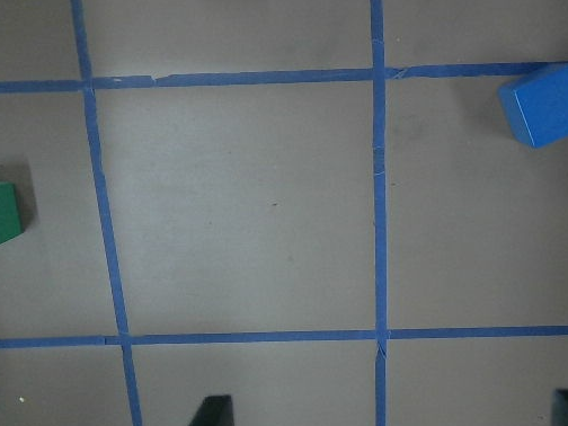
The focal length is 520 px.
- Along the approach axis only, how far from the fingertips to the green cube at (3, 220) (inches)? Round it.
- 12 inches
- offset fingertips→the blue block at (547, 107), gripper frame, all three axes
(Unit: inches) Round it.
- 5 inches right, then 4 inches up, then 10 inches forward
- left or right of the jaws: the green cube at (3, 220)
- Left
